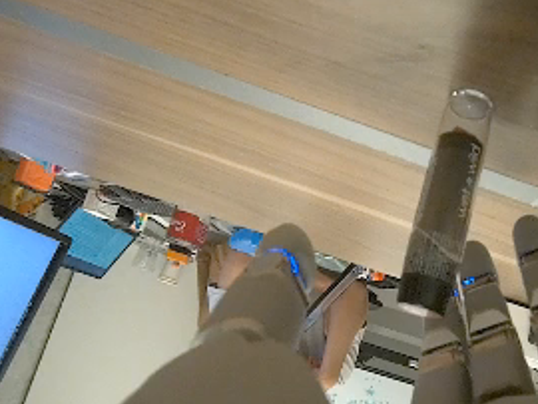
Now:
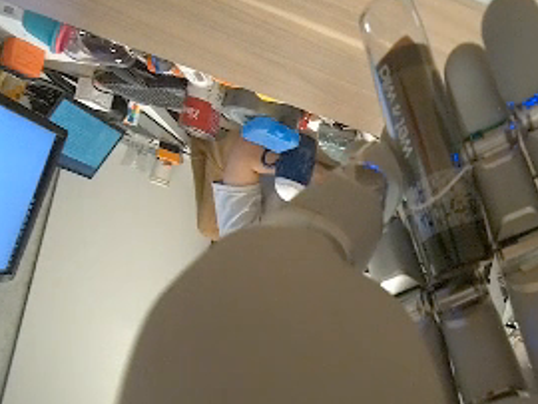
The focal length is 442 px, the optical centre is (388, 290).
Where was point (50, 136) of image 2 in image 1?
[54, 243]
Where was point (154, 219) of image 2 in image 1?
[160, 316]
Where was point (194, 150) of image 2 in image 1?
[201, 252]
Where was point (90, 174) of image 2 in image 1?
[100, 274]
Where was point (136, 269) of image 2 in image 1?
[138, 366]
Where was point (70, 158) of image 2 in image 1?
[80, 260]
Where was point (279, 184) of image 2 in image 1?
hidden
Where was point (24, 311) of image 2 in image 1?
out of view
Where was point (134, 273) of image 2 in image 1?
[135, 370]
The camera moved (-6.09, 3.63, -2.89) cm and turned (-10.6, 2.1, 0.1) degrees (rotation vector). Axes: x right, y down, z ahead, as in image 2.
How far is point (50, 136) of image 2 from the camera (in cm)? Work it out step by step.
Match in image 1: (54, 243)
Lens distortion: small, but non-square pixels can throw off triangulation
Depth by eye ≈ 105.4 cm
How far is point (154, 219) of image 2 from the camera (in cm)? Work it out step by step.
Match in image 1: (160, 316)
Lens distortion: small, but non-square pixels can throw off triangulation
Depth by eye ≈ 204.8 cm
